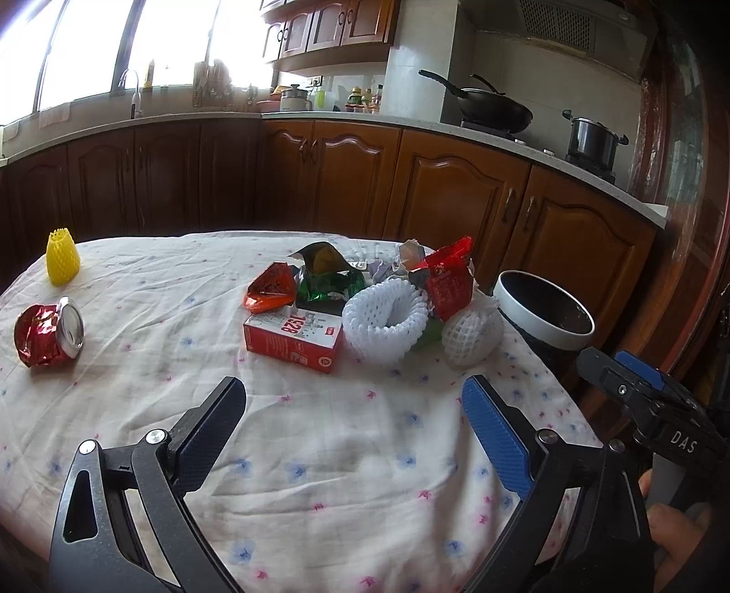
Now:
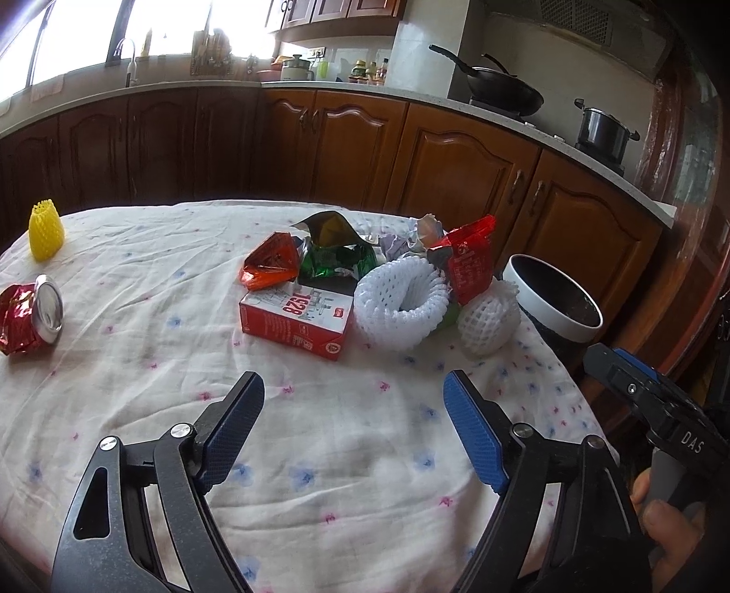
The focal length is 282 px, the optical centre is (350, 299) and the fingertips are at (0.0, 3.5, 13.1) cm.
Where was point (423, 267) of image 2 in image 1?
[405, 288]
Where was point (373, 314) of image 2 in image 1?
[358, 330]
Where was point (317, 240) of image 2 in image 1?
[311, 268]
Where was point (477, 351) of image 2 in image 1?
[460, 362]
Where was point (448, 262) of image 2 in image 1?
[427, 282]
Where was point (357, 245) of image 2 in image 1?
[349, 271]
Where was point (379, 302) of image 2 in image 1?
[364, 320]
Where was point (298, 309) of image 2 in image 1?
[294, 329]
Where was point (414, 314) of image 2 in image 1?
[395, 329]
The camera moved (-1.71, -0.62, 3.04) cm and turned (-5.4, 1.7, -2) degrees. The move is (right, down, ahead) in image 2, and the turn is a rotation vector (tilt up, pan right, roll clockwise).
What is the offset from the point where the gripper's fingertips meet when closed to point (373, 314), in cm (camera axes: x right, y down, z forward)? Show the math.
Same point in image 1: (358, 330)
Lens distortion: small
With the camera's turn undone = (358, 330) rotated by (5.4, -1.7, 2) degrees = (349, 303)
Disparity in x = 349 - 373 = -24 px
Pixels from centre = 349 - 350 = -1 px
Depth = (focal length · move right - pixels from centre · move ahead) / disparity = (282 · (-1.71) - (-1) · 3.04) / (-24) = (-482.22 - (-3.04)) / (-24) = -479.18 / (-24) = 20.0 cm
Right of the camera = (x - centre x) · depth / focal length = (373 - 350) · 20.0 / 282 = 1.6 cm
Down from the camera = (y - centre y) · depth / focal length = (314 - 299) · 20.0 / 282 = 1.1 cm
From the fingertips = (right, down, depth) - fingertips = (1.6, 1.1, 20.0) - (0.0, 3.5, 13.1) = (1.6, -2.4, 6.9) cm
Between the fingers? no
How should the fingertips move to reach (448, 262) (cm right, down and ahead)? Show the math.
Same point in image 1: (427, 282)
Lens distortion: too large to triangulate
Estimated depth ≈ 22.4 cm
Right of the camera ≈ 8.2 cm
Down from the camera ≈ -3.1 cm
From the fingertips = (right, down, depth) - fingertips = (8.2, -3.1, 22.4) - (0.0, 3.5, 13.1) = (8.2, -6.6, 9.3) cm
Between the fingers? no
